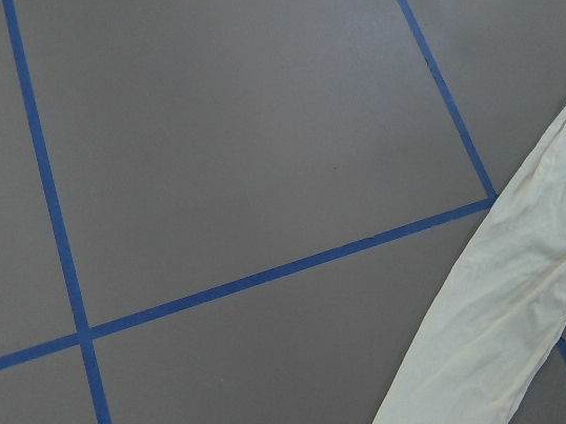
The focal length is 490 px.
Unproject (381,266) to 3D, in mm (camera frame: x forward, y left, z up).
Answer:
(451, -91, -51)

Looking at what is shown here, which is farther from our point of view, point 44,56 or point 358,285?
point 44,56

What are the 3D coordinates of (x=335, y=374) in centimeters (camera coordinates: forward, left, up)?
(42.0, -4.5, -14.0)

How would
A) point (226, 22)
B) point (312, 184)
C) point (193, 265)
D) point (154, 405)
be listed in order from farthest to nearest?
point (226, 22) > point (312, 184) > point (193, 265) > point (154, 405)

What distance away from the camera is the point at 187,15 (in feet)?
1.664

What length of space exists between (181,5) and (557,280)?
0.462m

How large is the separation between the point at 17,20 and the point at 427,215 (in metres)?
0.445

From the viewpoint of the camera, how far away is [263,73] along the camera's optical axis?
49.7 cm

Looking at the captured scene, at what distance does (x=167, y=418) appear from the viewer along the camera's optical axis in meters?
0.397

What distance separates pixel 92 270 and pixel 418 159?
1.059 feet

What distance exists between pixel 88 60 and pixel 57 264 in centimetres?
20.2

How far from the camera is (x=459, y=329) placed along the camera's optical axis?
0.439 m

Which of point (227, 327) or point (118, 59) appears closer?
point (227, 327)

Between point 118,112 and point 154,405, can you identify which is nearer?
point 154,405

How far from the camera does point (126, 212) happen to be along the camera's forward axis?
442 mm

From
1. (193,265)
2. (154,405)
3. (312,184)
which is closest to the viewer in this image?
(154,405)

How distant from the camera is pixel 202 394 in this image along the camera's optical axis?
404mm

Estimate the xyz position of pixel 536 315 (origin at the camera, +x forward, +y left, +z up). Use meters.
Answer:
(0.450, -0.235, -0.096)

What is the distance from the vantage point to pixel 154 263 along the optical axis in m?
0.431

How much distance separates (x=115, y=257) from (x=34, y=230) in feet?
0.241

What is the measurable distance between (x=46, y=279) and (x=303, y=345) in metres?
0.226

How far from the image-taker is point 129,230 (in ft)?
1.435

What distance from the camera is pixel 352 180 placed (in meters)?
0.473
